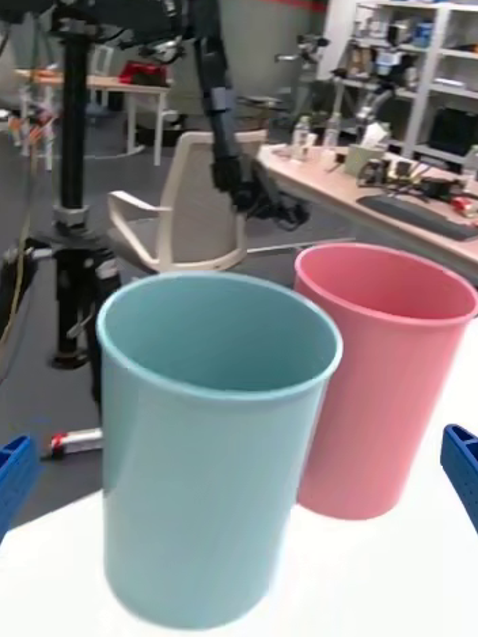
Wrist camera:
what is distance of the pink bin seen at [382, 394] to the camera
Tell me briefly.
Estimated at 0.44 meters.
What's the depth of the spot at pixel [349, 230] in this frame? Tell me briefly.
Around 4.11 meters.
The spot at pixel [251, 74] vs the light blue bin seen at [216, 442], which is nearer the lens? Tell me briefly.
The light blue bin seen at [216, 442] is closer.
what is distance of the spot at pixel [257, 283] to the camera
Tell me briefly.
0.43 meters.
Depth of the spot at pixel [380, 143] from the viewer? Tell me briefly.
Somewhere near 2.35 meters.
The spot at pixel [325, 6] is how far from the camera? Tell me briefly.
Roughly 7.69 meters.
